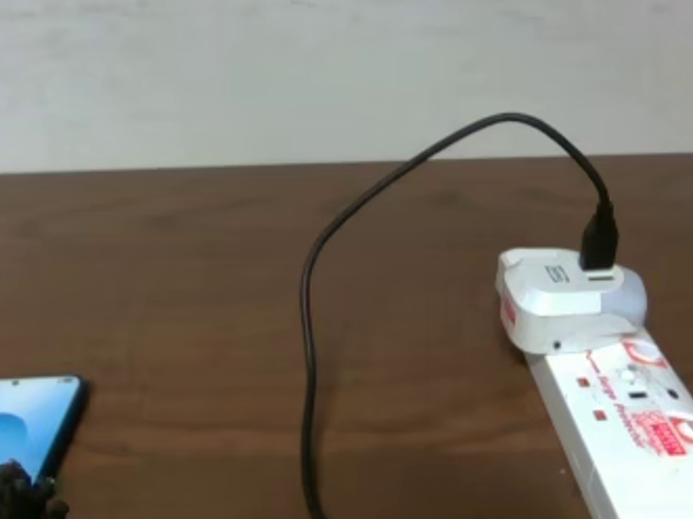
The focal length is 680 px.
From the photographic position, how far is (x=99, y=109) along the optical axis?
59.7 centimetres

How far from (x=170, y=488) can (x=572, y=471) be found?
182mm

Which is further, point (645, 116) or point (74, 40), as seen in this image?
point (645, 116)

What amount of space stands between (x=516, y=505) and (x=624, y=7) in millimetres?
442

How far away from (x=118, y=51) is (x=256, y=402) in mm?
365

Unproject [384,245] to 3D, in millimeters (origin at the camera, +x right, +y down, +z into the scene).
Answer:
(27, -10, 487)

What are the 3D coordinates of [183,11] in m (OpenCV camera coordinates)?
(-0.134, -0.203, 0.556)

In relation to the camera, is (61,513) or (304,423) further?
(304,423)

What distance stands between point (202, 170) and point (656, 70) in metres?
0.406

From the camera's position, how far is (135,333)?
399 mm

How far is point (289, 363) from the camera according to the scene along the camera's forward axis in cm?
37.7

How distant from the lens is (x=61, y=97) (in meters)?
0.591

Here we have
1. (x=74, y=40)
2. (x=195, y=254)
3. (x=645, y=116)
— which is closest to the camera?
(x=195, y=254)

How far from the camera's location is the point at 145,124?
0.605 m

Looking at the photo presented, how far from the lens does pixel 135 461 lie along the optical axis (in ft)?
1.040

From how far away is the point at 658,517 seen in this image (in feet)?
0.851

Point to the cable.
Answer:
[313, 386]

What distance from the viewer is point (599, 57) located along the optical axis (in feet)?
1.908
